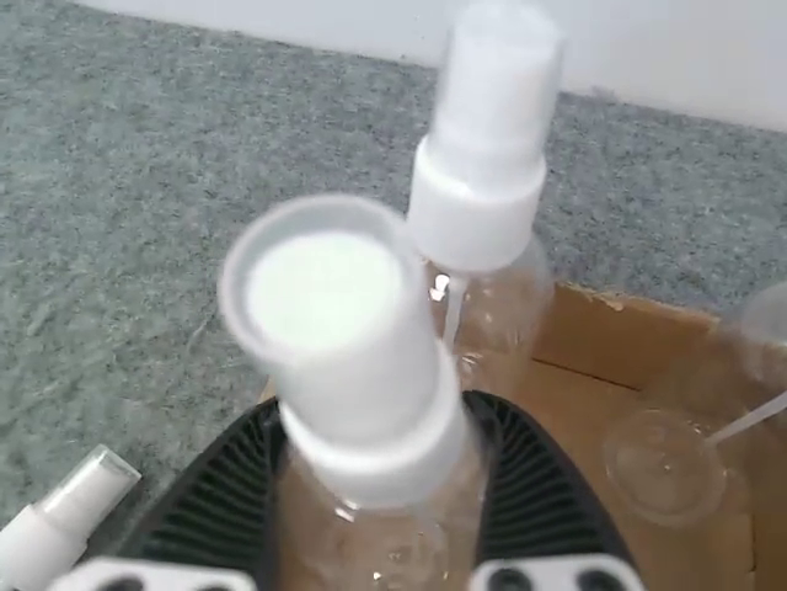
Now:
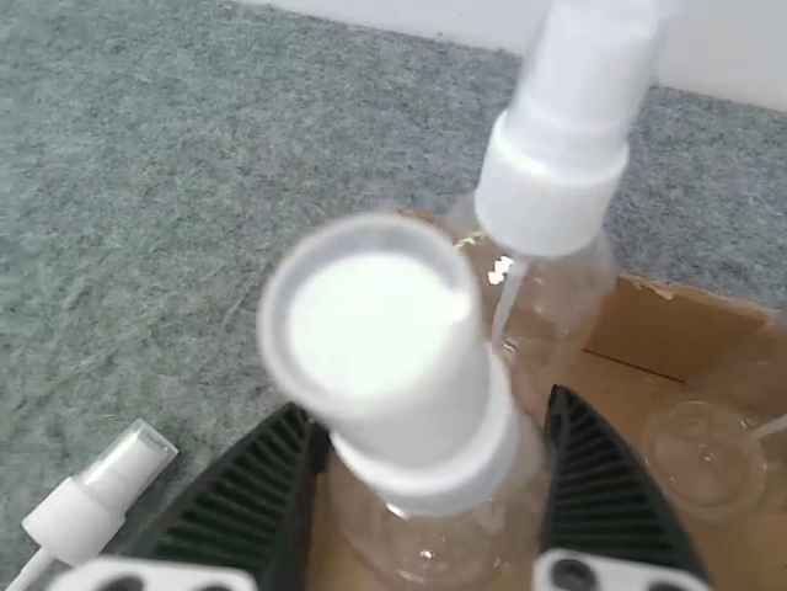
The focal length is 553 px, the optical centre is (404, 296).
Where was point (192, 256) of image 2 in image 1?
[158, 280]
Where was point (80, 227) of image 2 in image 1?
[46, 253]
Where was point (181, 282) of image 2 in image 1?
[147, 305]
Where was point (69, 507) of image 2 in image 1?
[30, 534]
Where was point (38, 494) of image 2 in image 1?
[1, 522]
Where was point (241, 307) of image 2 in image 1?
[207, 329]
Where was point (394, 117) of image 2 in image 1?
[358, 138]
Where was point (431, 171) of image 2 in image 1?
[395, 190]
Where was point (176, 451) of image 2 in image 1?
[139, 475]
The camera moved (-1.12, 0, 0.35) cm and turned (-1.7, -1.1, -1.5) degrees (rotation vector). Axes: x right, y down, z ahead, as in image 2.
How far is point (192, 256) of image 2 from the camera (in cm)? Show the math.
In image 1: (158, 280)
Lens distortion: small
Corrected for the turn = (158, 280) rotated by (1.7, 1.1, 1.5) degrees = (171, 258)
Disparity in x = 171 − 192 = -21 px
Pixels from centre = 171 − 404 = -233 px
Depth = (focal length × move right − pixels from centre × move ahead) / disparity = (553 × (-1.12) − (-233) × 0.35) / (-21) = (-619.36 − (-81.55)) / (-21) = -537.81 / (-21) = 25.6 cm
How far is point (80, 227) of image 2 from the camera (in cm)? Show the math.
In image 1: (46, 253)
Lens distortion: small
Corrected for the turn = (46, 253) rotated by (1.7, 1.1, 1.5) degrees = (61, 228)
Disparity in x = 61 − 80 = -19 px
Pixels from centre = 61 − 404 = -343 px
Depth = (focal length × move right − pixels from centre × move ahead) / disparity = (553 × (-1.12) − (-343) × 0.35) / (-19) = (-619.36 − (-120.05)) / (-19) = -499.31 / (-19) = 26.3 cm
